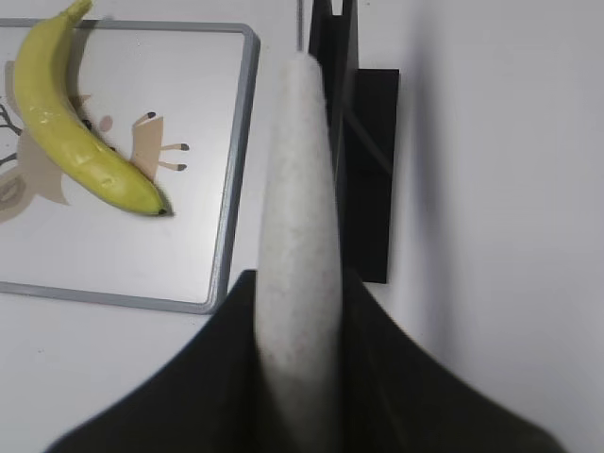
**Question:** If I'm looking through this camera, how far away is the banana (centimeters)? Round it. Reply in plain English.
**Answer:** Relative to the camera, the banana sits at a depth of 32 cm.

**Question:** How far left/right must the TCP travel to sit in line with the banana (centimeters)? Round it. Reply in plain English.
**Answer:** The TCP must translate sideways to align with the banana, by 14 cm to the left.

